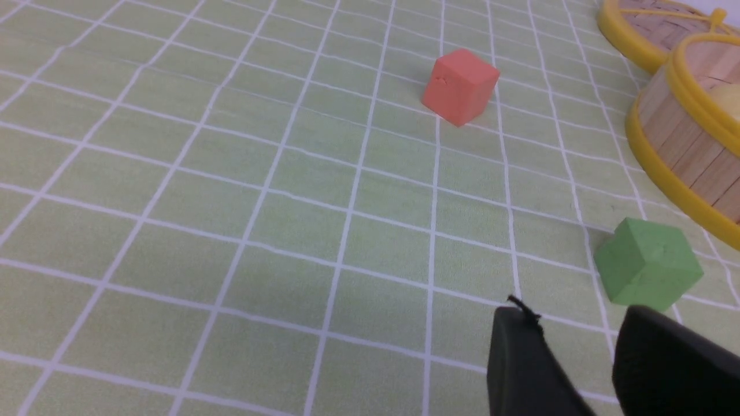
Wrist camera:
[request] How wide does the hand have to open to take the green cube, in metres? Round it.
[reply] 0.05 m.
